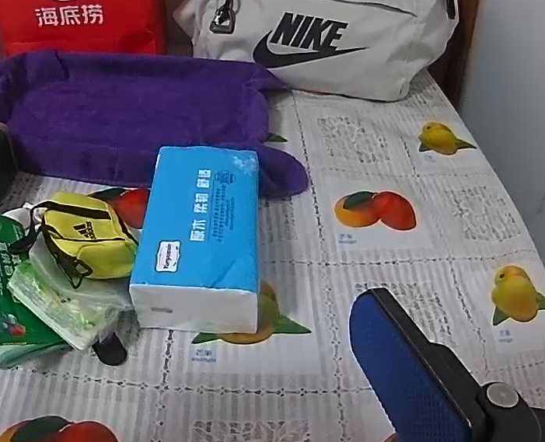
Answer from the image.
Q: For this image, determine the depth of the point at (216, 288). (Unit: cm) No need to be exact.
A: Around 32 cm.
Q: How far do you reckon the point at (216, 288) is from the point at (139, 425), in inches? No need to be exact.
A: Roughly 4 in in a straight line.
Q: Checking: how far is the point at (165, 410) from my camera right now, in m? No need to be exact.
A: That's 0.30 m.
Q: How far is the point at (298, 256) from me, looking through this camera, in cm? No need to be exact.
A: That's 41 cm.
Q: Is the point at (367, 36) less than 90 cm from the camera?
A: Yep.
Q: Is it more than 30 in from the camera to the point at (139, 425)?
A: Nope.
